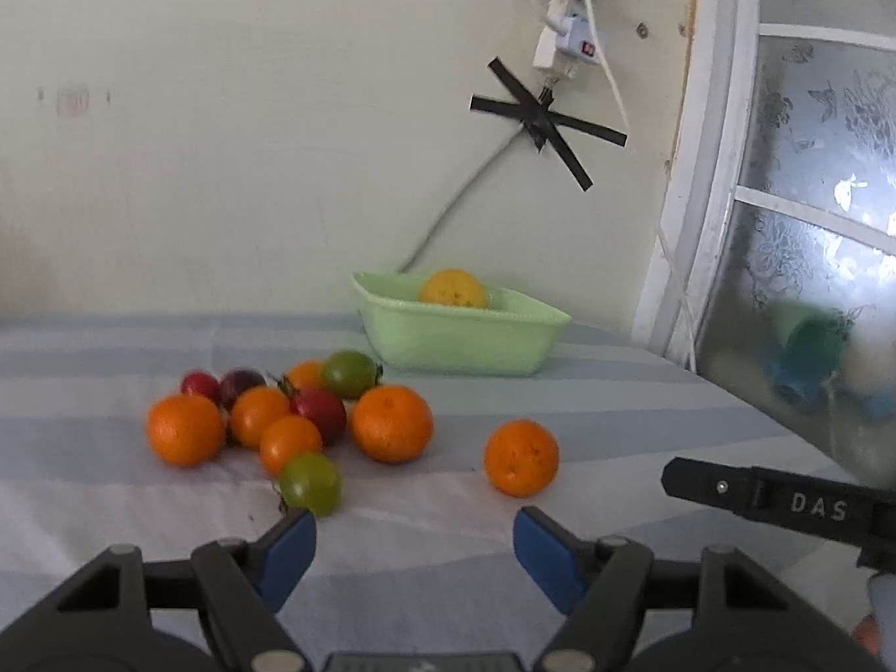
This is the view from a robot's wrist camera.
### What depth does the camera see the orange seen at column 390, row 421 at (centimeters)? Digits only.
23.7

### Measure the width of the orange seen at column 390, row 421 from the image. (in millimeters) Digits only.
41

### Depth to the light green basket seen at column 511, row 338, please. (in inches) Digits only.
14.8

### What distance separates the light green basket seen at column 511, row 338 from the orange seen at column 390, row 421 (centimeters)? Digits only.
17.2

